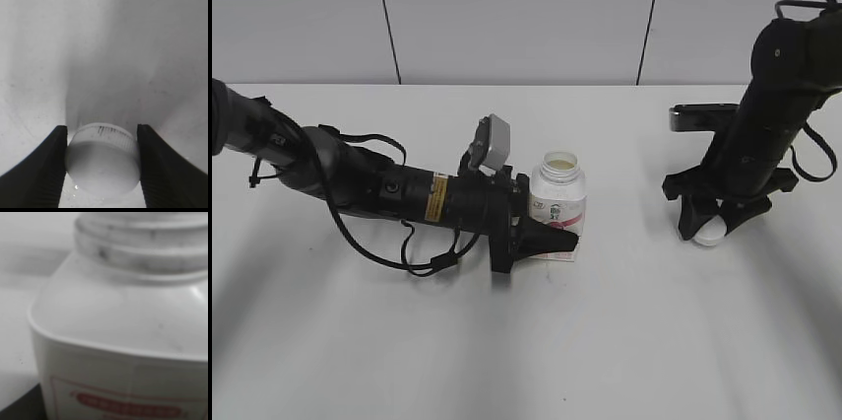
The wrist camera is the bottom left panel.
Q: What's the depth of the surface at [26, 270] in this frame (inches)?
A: About 10 in from the camera.
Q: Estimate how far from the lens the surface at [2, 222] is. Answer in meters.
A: Close to 0.37 m.
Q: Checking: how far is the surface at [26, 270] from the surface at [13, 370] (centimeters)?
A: approx 14 cm
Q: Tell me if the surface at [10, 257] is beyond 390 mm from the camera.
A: No.
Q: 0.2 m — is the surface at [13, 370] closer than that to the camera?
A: Yes.
